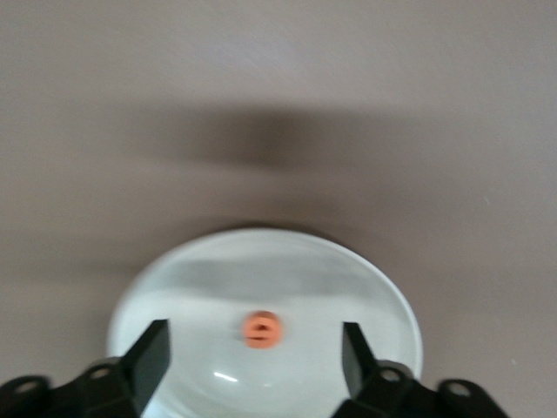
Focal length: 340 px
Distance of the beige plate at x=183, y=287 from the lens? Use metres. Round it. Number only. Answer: 0.22
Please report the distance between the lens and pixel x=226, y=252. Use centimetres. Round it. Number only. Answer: 21
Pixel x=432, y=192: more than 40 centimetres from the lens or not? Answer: No
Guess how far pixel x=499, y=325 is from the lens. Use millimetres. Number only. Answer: 235
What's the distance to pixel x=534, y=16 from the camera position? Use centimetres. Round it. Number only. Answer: 17
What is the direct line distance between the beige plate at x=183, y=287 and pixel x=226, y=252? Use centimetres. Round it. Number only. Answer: 4
